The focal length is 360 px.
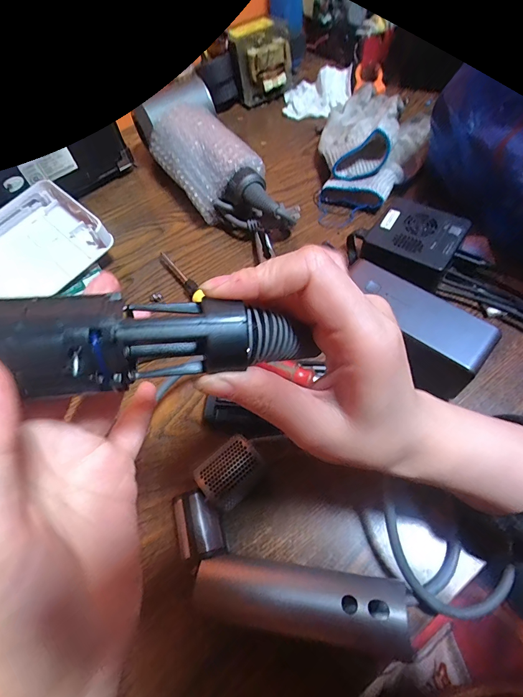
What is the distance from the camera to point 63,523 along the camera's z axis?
4.98 inches

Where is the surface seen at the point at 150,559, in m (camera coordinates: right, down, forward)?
(-0.080, 0.152, 0.257)

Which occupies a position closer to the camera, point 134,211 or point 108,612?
point 108,612

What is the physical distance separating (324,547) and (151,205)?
0.429 metres

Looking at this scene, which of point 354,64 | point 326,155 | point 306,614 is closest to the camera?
point 306,614

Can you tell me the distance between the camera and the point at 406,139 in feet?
1.487

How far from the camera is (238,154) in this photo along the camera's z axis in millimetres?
385

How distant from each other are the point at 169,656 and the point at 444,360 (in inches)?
10.95

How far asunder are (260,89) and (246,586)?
0.623 meters

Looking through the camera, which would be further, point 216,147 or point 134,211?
point 134,211

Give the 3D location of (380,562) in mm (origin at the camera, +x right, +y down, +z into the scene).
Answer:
(82, 148, 246)

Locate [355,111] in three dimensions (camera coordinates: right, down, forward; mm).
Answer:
(126, -318, 479)

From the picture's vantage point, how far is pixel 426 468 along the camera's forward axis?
17.0 cm

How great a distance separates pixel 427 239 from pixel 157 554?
346 mm

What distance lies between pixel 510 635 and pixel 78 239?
591 mm

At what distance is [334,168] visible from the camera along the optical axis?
42.1 centimetres

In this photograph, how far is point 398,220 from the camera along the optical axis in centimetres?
34.0

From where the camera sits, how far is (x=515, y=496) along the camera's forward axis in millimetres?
187

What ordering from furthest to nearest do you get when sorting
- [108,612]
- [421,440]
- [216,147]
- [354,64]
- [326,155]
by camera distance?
[354,64]
[326,155]
[216,147]
[421,440]
[108,612]

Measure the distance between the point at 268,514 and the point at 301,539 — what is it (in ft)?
0.096

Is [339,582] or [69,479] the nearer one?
[69,479]

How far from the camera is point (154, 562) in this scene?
0.256 m

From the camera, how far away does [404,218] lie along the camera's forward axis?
340mm
